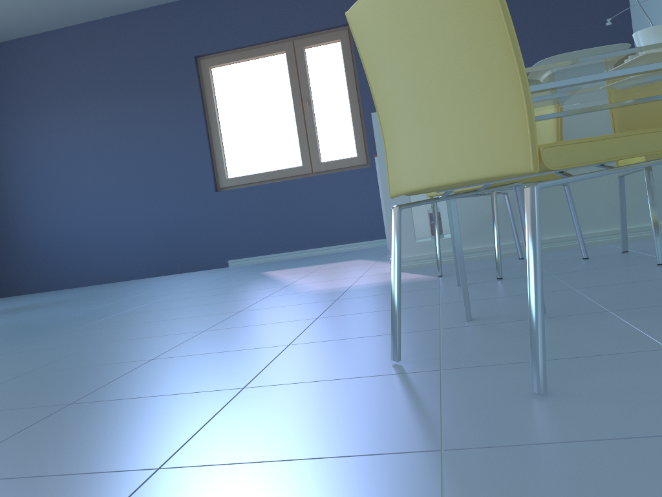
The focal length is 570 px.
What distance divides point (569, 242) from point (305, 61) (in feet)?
10.6

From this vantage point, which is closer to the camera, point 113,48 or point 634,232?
point 634,232

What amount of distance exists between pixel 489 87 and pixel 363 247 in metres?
4.25

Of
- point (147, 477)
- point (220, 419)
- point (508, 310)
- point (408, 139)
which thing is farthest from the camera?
point (508, 310)

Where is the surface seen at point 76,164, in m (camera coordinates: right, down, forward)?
(-2.48, -0.82, 5.60)

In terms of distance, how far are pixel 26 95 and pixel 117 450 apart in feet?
18.8

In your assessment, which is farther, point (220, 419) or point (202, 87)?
point (202, 87)

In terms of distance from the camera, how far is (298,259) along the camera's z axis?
199 inches

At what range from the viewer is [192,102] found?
5334 mm

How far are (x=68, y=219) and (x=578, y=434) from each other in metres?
5.77

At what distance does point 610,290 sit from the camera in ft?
5.19

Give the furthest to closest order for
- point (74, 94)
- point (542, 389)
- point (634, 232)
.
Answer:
point (74, 94), point (634, 232), point (542, 389)

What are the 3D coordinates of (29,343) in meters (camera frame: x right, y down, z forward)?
(-1.17, 0.37, 2.23)

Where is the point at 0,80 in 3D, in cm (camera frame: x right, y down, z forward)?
(-328, -166, 568)

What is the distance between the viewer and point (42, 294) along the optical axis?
5387 millimetres

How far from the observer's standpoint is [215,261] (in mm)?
5413

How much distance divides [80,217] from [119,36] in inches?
69.6

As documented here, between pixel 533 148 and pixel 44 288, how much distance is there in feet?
19.3

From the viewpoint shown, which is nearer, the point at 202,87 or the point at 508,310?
the point at 508,310

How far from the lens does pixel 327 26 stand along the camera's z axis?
505 centimetres

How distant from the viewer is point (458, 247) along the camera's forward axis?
1.44 metres

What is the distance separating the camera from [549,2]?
4.71 metres

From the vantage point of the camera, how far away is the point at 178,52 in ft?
17.5
